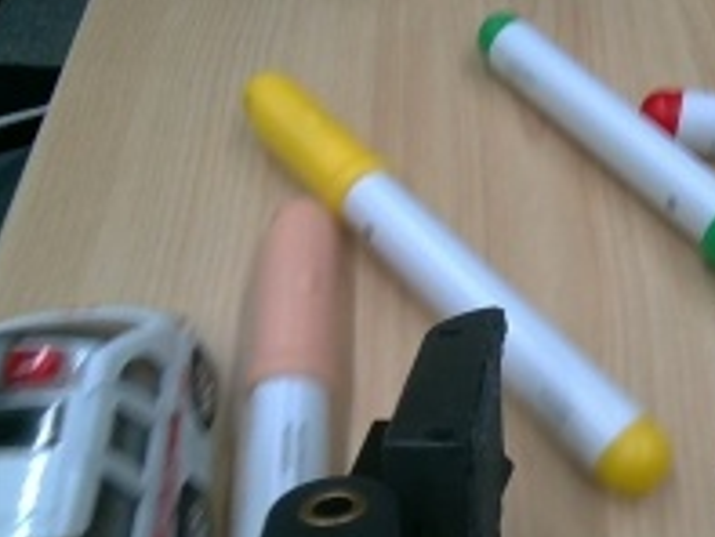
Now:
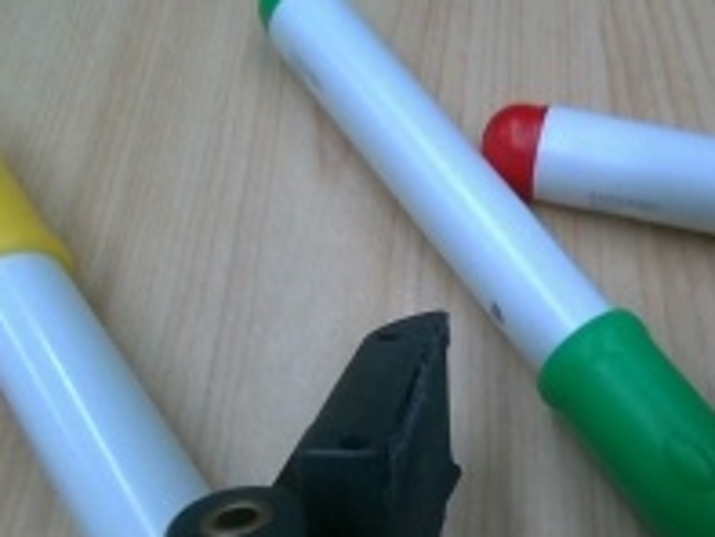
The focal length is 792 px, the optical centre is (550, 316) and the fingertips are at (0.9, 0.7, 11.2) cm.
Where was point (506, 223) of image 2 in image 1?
[671, 152]
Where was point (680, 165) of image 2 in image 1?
out of view
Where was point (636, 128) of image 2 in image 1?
out of view
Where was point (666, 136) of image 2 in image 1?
out of view
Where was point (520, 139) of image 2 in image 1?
[666, 110]
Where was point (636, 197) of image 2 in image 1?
out of view
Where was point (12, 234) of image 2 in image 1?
[371, 164]
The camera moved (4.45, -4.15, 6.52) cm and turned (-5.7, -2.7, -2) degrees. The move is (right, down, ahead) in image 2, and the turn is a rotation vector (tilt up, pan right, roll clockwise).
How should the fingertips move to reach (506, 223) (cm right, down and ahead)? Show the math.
In image 1: (671, 152)
Lens distortion: small
Without the rotation = (671, 152) rotated by (5.7, 2.7, 2) degrees = (720, 71)
Parallax in x = 720 - 506 = 214 px
Pixels from centre = 720 - 550 = 170 px
Depth = (focal length × move right - pixels from centre × move ahead) / parallax = (792 × 4.45 - 170 × 6.52) / 214 = (3524.4 - 1108.4) / 214 = 2416 / 214 = 11.3 cm
Right of the camera = (x - centre x) × depth / focal length = (506 - 550) × 11.3 / 792 = -0.6 cm
Down from the camera = (y - centre y) × depth / focal length = (223 - 316) × 11.3 / 792 = -1.3 cm
Offset = (right, down, depth) - fingertips = (-0.6, -1.3, 11.3) - (0.9, 0.7, 11.2) = (-1.5, -2.0, 0.1) cm
Between the fingers? no
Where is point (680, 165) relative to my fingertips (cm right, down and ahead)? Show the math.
In image 1: out of view, so can't triangulate
Depth ≈ 11.8 cm
Right of the camera = (x - centre x) × depth / focal length = (680 - 550) × 11.8 / 792 = 1.9 cm
Down from the camera = (y - centre y) × depth / focal length = (165 - 316) × 11.8 / 792 = -2.2 cm
Offset = (right, down, depth) - fingertips = (1.9, -2.2, 11.8) - (0.9, 0.7, 11.2) = (1.0, -2.9, 0.6) cm
Between the fingers? no
